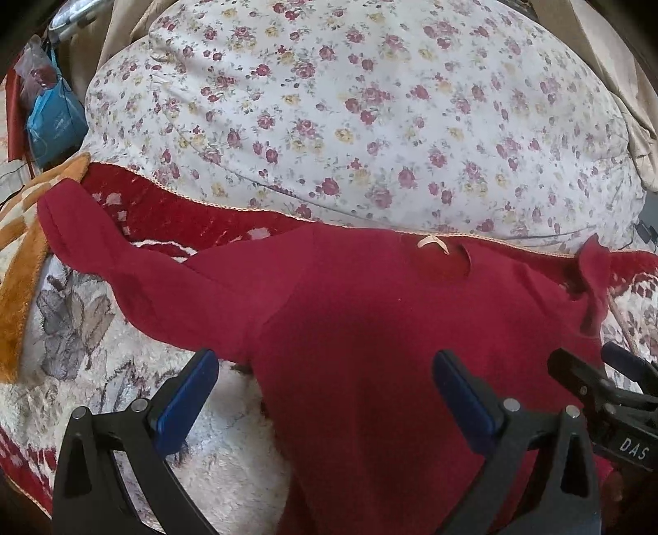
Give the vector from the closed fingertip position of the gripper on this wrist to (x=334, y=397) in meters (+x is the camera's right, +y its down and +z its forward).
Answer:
(0.006, 0.040, 0.013)

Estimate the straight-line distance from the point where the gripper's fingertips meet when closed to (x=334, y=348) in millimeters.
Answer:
43

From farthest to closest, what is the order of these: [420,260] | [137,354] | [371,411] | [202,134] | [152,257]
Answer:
1. [202,134]
2. [420,260]
3. [152,257]
4. [137,354]
5. [371,411]

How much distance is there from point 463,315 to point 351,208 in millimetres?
215

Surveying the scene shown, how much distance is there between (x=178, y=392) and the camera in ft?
0.23

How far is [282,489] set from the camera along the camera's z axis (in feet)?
0.36

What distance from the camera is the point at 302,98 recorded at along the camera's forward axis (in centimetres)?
31.3

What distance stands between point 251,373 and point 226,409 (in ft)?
0.11

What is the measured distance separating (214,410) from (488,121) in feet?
1.69

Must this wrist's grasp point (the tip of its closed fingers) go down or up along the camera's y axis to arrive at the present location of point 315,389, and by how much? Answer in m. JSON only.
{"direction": "down", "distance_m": 0.035}

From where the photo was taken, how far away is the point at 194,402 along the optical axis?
7.9 centimetres

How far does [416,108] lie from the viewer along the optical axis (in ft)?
0.97

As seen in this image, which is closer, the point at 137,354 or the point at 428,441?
the point at 428,441

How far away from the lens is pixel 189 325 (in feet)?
0.56

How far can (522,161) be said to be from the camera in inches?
12.05

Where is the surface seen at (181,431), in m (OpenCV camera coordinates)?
(-0.051, 0.055, 0.066)

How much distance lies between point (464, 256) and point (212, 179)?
0.38 metres

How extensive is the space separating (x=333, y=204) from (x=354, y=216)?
0.03 meters

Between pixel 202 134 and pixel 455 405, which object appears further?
pixel 202 134

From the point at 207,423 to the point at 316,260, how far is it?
17.5 centimetres

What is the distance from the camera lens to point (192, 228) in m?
0.32

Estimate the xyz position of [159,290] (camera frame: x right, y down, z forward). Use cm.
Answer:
(-14.7, 1.3, 18.9)

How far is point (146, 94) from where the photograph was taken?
298mm

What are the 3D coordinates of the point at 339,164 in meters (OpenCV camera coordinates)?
(0.019, -0.156, 0.328)

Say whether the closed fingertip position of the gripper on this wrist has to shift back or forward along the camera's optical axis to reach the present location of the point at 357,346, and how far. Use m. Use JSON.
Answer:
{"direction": "forward", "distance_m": 0.046}

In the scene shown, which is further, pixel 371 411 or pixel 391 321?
pixel 391 321

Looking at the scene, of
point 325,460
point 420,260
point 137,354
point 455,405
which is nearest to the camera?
point 455,405
